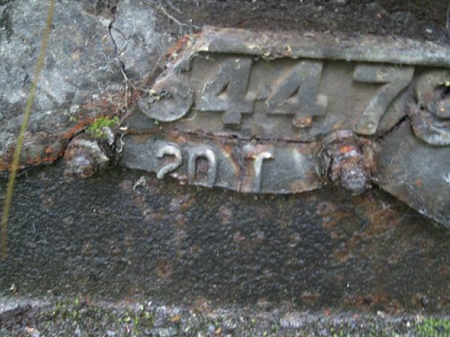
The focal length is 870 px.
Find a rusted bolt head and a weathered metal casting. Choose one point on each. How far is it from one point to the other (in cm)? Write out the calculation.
Rusted bolt head: pixel (345, 167), depth ≈ 42.4 cm
Weathered metal casting: pixel (226, 106), depth ≈ 42.0 cm
Offset in the image plane ≈ 6.5 cm
Depth offset = 42.4 − 42.0 = 0.4 cm
Straight-line distance = √(offset in the image plane² + depth offset²) = √(6.5² + 0.4²) = 6.5 cm
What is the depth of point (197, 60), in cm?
41.1
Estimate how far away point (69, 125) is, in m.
0.424
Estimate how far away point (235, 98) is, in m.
0.418
